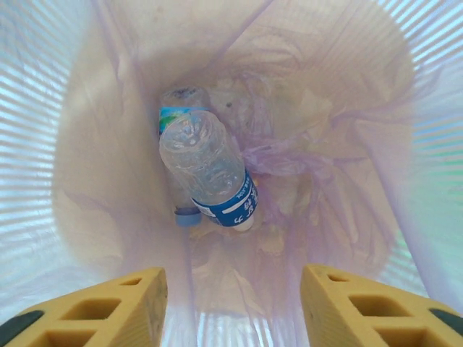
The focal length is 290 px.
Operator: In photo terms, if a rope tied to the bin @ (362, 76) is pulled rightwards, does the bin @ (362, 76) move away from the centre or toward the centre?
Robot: away from the centre
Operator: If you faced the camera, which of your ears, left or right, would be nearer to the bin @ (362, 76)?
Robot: left
